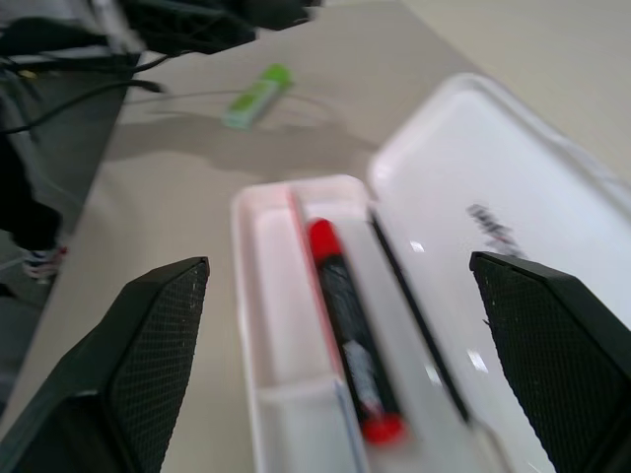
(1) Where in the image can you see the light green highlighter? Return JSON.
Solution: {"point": [257, 96]}
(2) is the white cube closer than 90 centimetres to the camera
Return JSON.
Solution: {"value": null}
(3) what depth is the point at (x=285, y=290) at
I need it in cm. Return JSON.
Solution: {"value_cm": 22.6}
